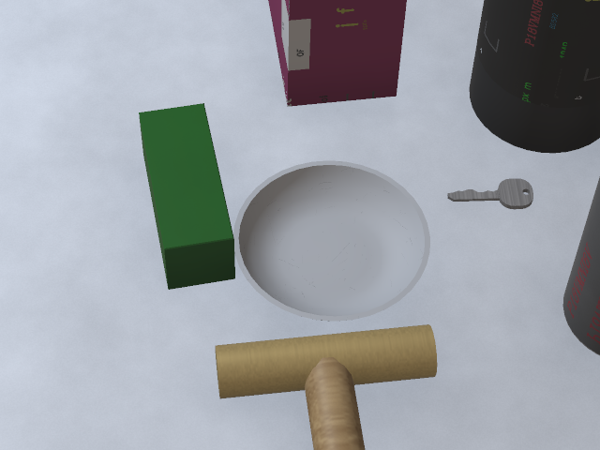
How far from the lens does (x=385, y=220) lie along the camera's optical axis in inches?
31.14

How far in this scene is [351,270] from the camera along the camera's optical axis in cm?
77.6

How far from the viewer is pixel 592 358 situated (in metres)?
0.75

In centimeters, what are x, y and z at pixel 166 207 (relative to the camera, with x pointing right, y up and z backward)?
(-7.0, 0.9, -75.6)

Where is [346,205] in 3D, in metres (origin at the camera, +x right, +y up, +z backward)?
(0.026, 0.011, -0.799)

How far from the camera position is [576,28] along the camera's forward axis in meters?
0.75

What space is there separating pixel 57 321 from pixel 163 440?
9.2 cm

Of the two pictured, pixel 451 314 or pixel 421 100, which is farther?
pixel 421 100

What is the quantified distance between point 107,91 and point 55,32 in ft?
0.19

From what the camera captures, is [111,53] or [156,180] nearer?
[156,180]

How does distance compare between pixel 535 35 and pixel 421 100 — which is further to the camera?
pixel 421 100

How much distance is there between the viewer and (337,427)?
2.281 ft

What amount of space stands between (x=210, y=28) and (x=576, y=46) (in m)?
0.24

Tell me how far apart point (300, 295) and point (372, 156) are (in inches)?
4.26

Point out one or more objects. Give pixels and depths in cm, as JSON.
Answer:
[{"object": "hammer", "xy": [327, 373], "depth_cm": 71.3}, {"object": "bowl", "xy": [331, 240], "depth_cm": 78.7}]

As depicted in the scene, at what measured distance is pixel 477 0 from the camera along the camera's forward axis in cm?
90.4

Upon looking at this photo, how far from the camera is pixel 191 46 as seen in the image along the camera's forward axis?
0.88 metres

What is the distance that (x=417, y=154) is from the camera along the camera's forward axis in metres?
0.83
